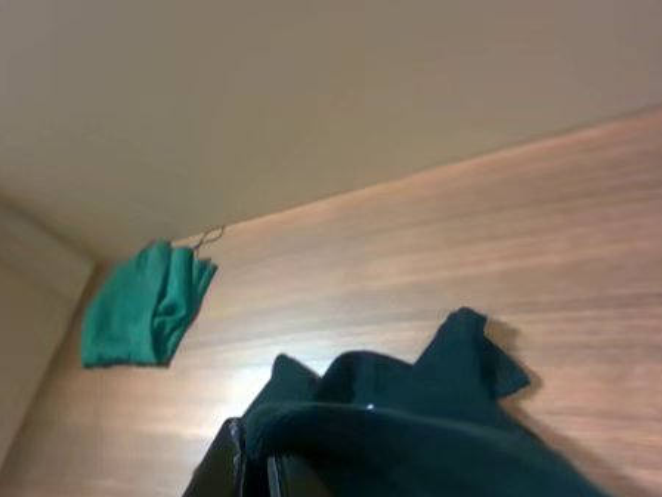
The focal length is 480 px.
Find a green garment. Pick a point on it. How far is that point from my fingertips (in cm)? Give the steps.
Where the fingertips would meet: at (264, 441), depth ~ 9.5 cm
Green garment: at (144, 308), depth ~ 83.1 cm
Forward = object depth - fingertip depth = 83.1 - 9.5 = 73.6 cm
Right of the fingertips ~ -21.0 cm
Down from the fingertips ~ 4.0 cm
Total distance = sqrt(forward**2 + right**2 + down**2) = sqrt(73.6**2 + (-21.0)**2 + 4.0**2) = 76.6 cm
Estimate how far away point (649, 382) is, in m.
0.382
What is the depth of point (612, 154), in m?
0.503
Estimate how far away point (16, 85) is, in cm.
67.0
